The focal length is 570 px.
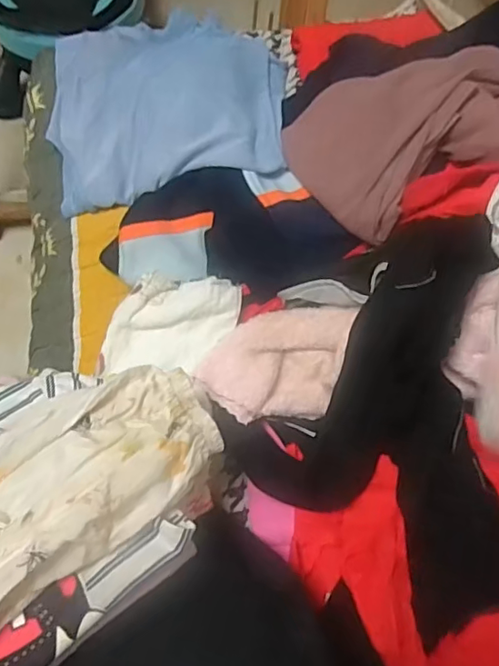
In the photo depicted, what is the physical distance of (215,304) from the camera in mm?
568

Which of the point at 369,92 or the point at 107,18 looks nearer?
the point at 369,92

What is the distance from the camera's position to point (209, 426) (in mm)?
461

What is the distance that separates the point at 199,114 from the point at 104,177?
12.6 cm

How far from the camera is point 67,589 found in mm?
386

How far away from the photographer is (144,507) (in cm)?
40.2

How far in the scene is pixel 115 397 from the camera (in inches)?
17.93

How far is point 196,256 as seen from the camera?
0.585 m

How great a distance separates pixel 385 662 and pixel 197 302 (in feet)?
1.164

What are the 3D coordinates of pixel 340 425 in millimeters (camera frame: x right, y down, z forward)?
(82, 84, 522)

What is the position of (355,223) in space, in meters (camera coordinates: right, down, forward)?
(0.099, -0.102, 0.546)

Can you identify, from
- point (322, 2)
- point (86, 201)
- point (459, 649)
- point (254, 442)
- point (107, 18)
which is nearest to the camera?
point (459, 649)

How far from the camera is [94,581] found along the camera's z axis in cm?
38.9

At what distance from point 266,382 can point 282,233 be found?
14.9 centimetres

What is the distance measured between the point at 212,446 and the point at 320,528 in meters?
0.150

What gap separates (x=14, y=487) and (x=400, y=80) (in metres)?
0.537

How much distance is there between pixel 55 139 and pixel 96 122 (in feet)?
0.172

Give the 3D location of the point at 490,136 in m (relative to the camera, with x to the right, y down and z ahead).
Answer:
(0.224, -0.183, 0.556)

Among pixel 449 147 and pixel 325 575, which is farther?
pixel 449 147

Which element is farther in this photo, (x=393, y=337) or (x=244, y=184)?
(x=244, y=184)

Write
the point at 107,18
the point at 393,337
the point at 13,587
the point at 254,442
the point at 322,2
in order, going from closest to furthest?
the point at 13,587 < the point at 393,337 < the point at 254,442 < the point at 322,2 < the point at 107,18

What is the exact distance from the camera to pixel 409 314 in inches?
19.70

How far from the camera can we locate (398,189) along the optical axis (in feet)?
1.779
